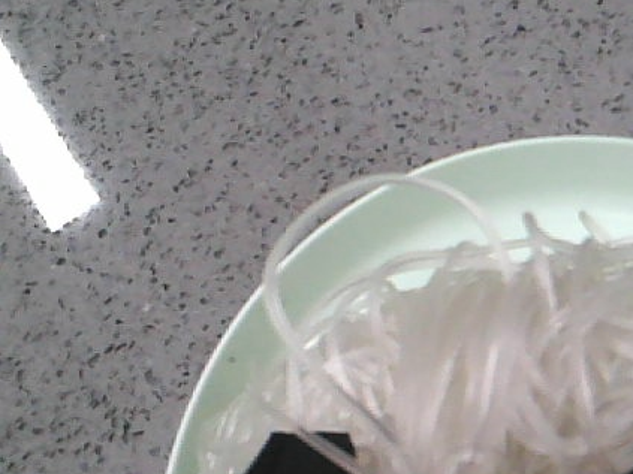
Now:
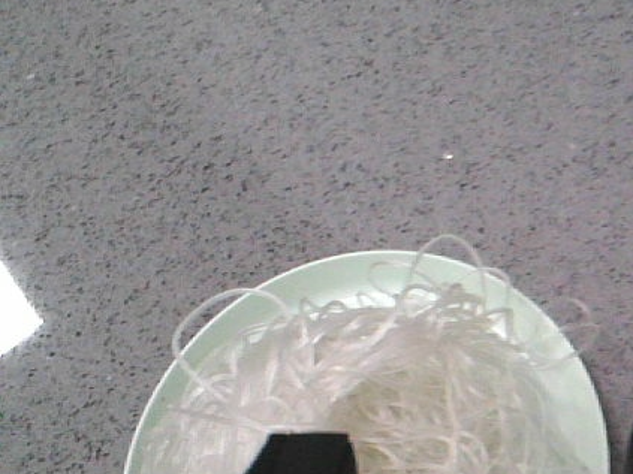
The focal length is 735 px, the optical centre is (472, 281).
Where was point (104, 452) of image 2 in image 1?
[134, 429]
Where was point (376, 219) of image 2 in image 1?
[569, 86]
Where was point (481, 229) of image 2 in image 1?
out of view
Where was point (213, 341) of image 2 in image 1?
[314, 267]
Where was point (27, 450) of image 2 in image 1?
[17, 413]
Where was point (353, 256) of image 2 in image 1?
[549, 142]
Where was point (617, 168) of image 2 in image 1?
out of view
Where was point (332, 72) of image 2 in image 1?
out of view
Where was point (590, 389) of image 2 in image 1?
out of view
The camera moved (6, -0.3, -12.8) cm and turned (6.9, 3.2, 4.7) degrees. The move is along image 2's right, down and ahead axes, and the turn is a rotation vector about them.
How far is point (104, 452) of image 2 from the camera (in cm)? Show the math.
Same point in image 1: (134, 429)
Lens distortion: small
Corrected for the turn = (134, 429) rotated by (-6.9, -3.2, -4.7) degrees = (88, 561)
Shift in y = 561 - 452 = 109 px
Pixels from centre = 561 - 281 = 280 px
Depth = (focal length * move down - pixels from centre * move ahead) / shift = (735 * (-0.3) - 280 * (-12.8)) / 109 = (-220.5 - (-3584)) / 109 = 3363.5 / 109 = 30.9 cm
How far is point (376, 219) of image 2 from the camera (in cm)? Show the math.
Same point in image 1: (569, 86)
Lens distortion: small
Corrected for the turn = (569, 86) rotated by (-6.9, -3.2, -4.7) degrees = (513, 174)
Shift in x = 513 - 376 = 137 px
Pixels from centre = 513 - 472 = 41 px
Depth = (focal length * move right - pixels from centre * move ahead) / shift = (735 * 6 - 41 * (-12.8)) / 137 = (4410 - (-524.8)) / 137 = 4934.8 / 137 = 36.0 cm
